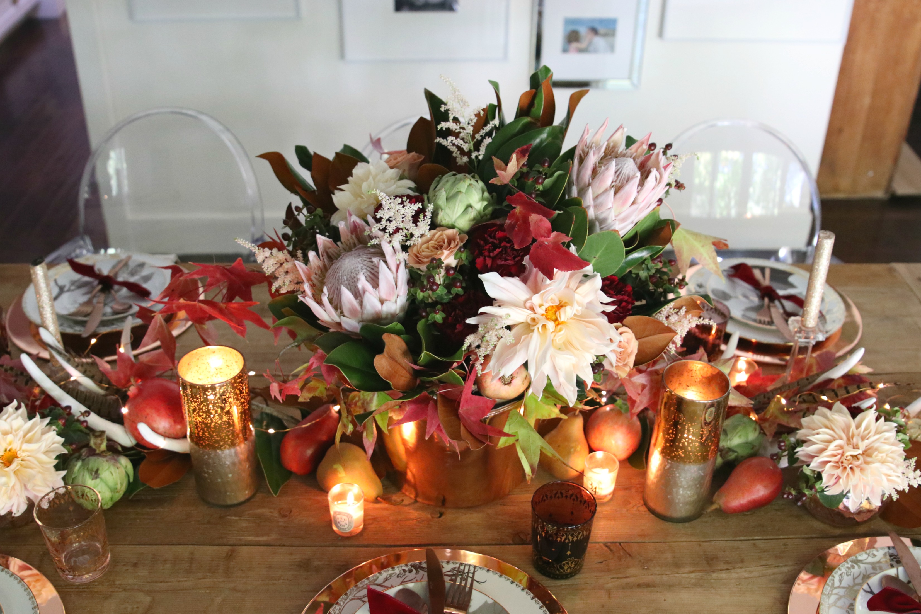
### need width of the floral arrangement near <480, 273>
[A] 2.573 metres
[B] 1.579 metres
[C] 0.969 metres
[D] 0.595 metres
[D]

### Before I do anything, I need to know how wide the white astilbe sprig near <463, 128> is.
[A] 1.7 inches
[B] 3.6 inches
[B]

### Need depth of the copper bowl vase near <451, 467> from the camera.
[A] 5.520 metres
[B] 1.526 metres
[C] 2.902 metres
[B]

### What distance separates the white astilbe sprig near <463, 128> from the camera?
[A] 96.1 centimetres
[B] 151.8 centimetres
[B]

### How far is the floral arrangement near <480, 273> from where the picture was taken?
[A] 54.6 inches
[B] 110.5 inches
[A]

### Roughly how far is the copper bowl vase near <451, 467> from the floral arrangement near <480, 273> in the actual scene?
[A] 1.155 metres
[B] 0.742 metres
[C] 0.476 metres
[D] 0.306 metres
[D]

